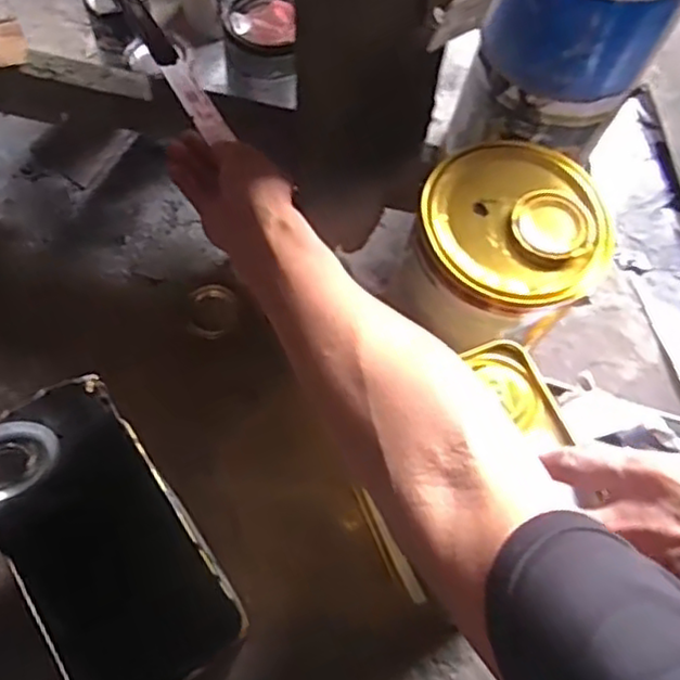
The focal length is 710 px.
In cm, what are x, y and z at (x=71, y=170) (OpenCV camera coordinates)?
(-33.3, -21.0, 83.8)

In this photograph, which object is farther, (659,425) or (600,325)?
(600,325)

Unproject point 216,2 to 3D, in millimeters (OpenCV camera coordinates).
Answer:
(-158, -429, 870)

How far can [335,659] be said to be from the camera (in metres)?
0.665

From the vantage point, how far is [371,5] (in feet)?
1.528

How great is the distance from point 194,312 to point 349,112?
0.299m

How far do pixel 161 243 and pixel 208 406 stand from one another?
208 mm

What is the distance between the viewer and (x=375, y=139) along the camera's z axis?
63.3 cm

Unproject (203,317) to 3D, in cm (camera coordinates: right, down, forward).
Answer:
(-15.4, -2.7, 77.7)

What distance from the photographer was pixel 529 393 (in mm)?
509

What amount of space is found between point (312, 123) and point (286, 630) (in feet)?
1.524

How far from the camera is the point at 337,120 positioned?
0.609 metres

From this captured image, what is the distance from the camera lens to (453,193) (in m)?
0.608

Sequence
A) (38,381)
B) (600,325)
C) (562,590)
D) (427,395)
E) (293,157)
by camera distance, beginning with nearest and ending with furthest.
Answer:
(562,590) < (427,395) < (293,157) < (38,381) < (600,325)

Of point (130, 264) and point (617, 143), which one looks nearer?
point (130, 264)

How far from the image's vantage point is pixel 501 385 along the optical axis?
508 millimetres

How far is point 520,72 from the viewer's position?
0.671 metres

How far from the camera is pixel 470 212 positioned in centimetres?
61.3

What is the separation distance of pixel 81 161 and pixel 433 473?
2.213 ft

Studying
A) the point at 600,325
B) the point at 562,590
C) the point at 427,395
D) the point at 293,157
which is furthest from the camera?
the point at 600,325

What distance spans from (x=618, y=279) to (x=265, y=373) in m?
0.426

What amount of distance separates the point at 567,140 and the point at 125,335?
0.522 meters

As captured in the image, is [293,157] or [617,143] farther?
[617,143]
